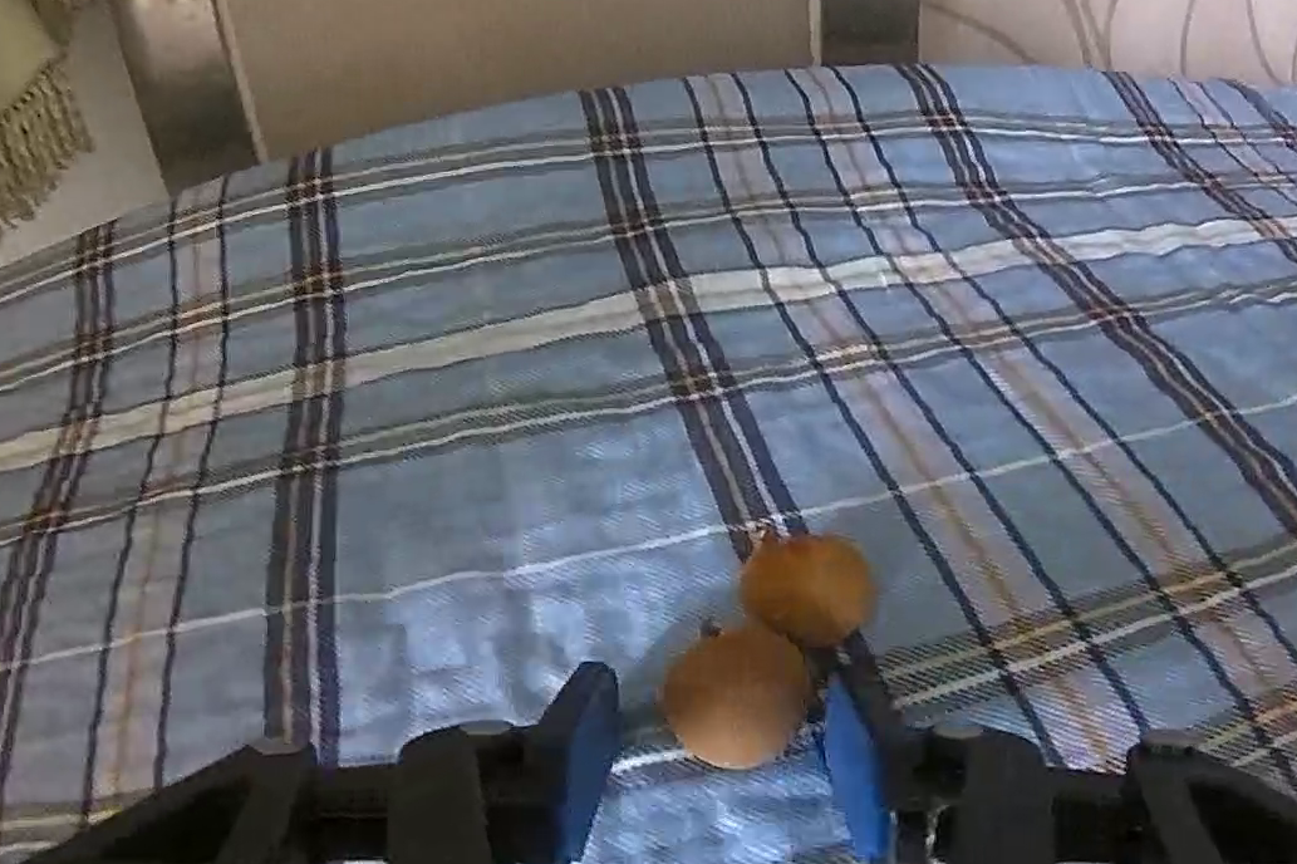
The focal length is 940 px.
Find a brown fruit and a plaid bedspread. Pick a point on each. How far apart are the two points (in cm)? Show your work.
Brown fruit: pixel (735, 691), depth ≈ 15.4 cm
Plaid bedspread: pixel (372, 436), depth ≈ 23.6 cm
Gap across the image ≈ 10.5 cm
Depth gap = 23.6 - 15.4 = 8.2 cm
Distance = √(gap across the image² + depth gap²) = √(10.5² + 8.2²) = 13.3 cm
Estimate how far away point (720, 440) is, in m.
0.229
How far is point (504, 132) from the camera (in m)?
0.307
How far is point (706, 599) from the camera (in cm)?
19.3
